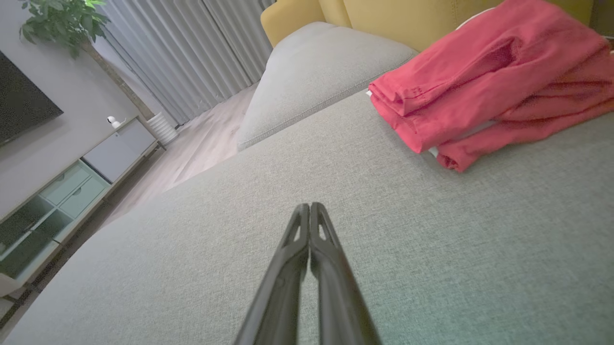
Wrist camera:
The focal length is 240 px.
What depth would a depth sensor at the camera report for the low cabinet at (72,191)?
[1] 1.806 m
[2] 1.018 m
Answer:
[1] 1.806 m
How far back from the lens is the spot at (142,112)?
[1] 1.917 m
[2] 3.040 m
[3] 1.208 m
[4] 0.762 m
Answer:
[2] 3.040 m
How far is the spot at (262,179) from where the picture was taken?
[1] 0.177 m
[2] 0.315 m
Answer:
[2] 0.315 m
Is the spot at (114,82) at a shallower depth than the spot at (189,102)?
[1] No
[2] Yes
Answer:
[2] Yes
